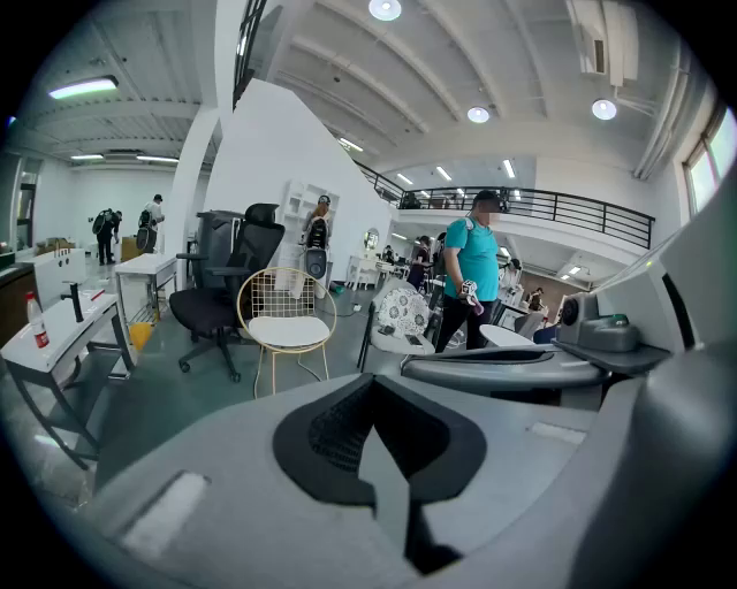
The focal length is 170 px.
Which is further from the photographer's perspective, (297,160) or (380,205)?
(380,205)

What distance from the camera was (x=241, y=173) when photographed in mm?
2075

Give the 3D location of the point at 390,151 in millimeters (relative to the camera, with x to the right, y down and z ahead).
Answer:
(773, -5322, 5544)

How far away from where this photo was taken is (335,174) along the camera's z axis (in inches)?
116.83

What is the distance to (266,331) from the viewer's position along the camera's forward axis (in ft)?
2.430

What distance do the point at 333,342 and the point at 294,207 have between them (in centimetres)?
239.3

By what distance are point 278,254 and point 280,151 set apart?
1.818m

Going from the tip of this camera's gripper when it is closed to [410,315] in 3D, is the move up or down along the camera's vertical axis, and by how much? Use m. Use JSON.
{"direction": "down", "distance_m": 0.132}

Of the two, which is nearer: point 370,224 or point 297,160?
point 297,160

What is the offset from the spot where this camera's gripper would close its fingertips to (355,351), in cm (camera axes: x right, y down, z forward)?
(-15.5, 53.0, 150.8)

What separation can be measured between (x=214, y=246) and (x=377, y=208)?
11.044 feet

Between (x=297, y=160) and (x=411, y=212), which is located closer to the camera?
(x=297, y=160)

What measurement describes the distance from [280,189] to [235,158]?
0.928 meters

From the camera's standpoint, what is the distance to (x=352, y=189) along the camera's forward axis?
3.296 metres

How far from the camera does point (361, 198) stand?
3.479 meters

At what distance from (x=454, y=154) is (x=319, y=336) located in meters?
6.337

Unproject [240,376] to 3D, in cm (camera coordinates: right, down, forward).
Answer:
(-82.2, 54.3, 88.2)

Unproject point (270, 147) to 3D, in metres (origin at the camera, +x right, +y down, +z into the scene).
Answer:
(-1.677, -2.400, 2.174)

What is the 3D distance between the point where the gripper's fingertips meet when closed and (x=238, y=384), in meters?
1.215

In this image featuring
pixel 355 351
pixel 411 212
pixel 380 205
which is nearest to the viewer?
pixel 355 351

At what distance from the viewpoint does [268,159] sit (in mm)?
2237

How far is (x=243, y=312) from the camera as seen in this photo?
2.859 ft

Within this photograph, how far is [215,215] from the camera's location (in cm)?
128.0

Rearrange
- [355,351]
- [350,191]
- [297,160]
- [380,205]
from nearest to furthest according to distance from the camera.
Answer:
[355,351] → [297,160] → [350,191] → [380,205]

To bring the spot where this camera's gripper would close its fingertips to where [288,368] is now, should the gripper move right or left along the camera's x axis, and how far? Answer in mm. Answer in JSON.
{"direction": "left", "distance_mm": 605}

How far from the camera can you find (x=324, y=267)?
237.9cm

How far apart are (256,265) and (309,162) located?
8.848 feet
